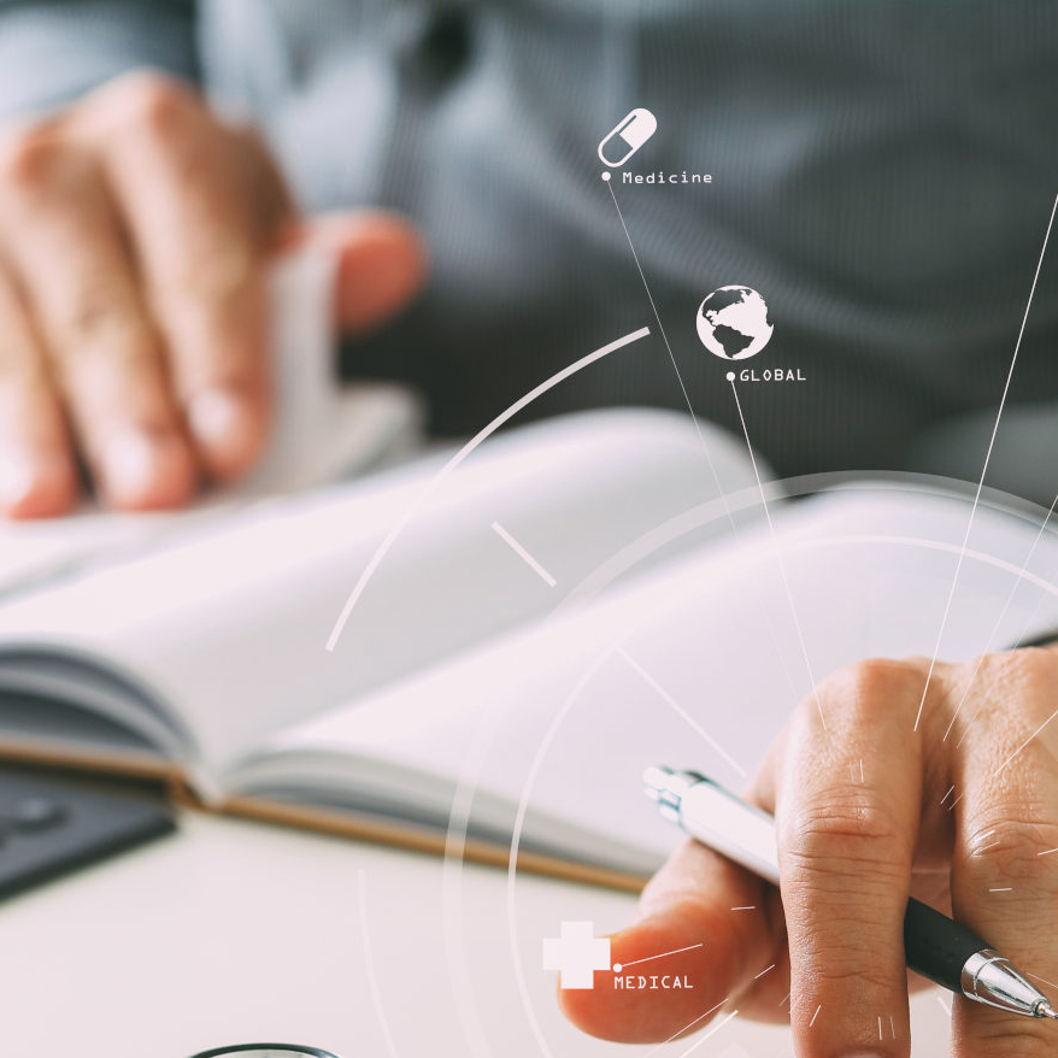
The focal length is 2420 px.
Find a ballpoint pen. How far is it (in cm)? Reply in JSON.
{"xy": [921, 922], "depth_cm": 41.0}
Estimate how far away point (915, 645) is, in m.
0.44
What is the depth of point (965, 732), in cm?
43.2
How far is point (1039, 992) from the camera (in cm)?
40.4
